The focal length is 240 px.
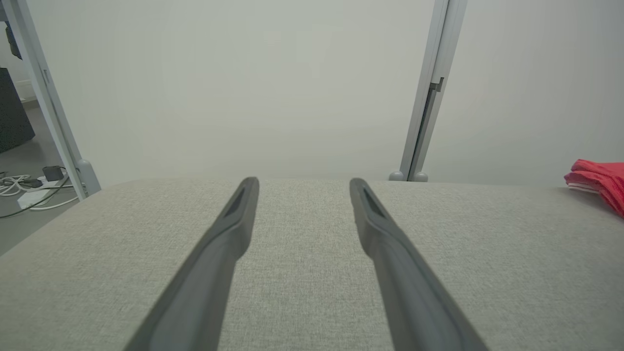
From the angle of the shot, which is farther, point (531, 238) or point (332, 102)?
point (332, 102)

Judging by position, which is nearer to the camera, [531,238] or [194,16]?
[531,238]

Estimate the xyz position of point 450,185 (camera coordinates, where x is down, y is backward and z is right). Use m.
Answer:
(0.031, -0.404, 0.237)

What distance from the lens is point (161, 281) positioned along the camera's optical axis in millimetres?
218

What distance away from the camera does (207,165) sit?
0.732 meters

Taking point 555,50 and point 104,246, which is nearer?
point 104,246

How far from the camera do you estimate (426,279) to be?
6.2 cm

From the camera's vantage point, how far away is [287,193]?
1.187 ft

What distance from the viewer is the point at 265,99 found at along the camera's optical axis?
0.633 metres

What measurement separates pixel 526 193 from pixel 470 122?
1.032 feet

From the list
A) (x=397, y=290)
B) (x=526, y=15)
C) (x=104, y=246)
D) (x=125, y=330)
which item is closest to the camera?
(x=397, y=290)

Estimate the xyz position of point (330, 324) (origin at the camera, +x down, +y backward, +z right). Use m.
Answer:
(0.121, -0.183, 0.015)

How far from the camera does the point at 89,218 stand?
0.312m

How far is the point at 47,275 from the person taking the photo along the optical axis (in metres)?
0.223

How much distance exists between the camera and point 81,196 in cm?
88.6

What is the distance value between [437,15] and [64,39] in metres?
0.928

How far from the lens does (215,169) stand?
0.736m

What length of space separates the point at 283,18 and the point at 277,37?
0.044 metres

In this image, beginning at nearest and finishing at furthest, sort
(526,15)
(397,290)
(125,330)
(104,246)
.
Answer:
(397,290) < (125,330) < (104,246) < (526,15)

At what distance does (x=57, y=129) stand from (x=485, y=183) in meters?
1.385

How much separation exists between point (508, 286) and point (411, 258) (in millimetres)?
224

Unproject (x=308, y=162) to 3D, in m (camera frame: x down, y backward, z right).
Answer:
(-0.017, -0.710, -0.008)

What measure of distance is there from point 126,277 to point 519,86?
855 mm
